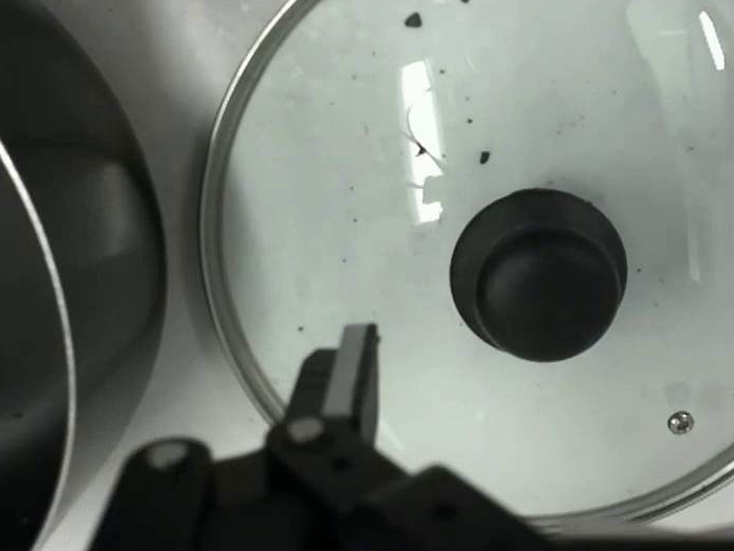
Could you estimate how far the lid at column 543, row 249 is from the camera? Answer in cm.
Approx. 23.9 centimetres.
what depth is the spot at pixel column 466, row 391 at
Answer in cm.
Approx. 31.1 centimetres.
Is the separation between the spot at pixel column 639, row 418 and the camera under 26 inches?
Yes.
